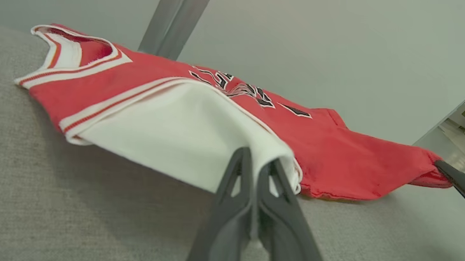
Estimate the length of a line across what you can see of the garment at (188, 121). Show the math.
Actual span: about 33.4 cm
Endpoints: (38, 70), (390, 191)
Span in pixels = sqrt((390 - 38)^2 + (191 - 70)^2) = 372 px
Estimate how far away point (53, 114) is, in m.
0.17
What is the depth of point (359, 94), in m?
0.83
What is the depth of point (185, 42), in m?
0.58
